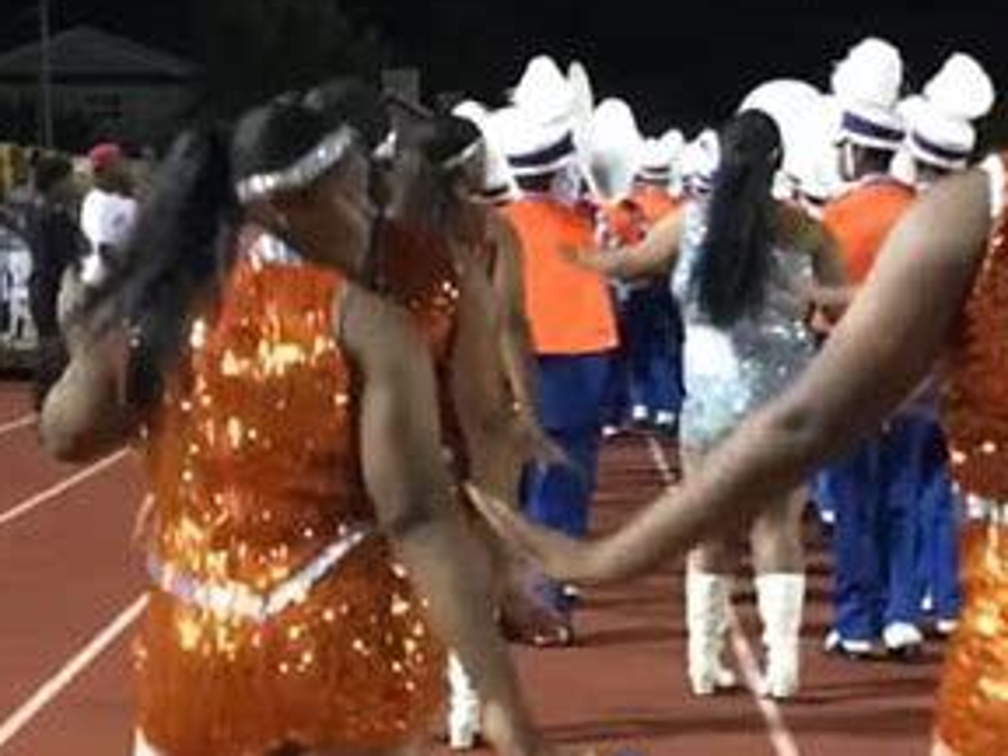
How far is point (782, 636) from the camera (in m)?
9.695
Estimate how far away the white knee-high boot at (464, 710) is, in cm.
872.7
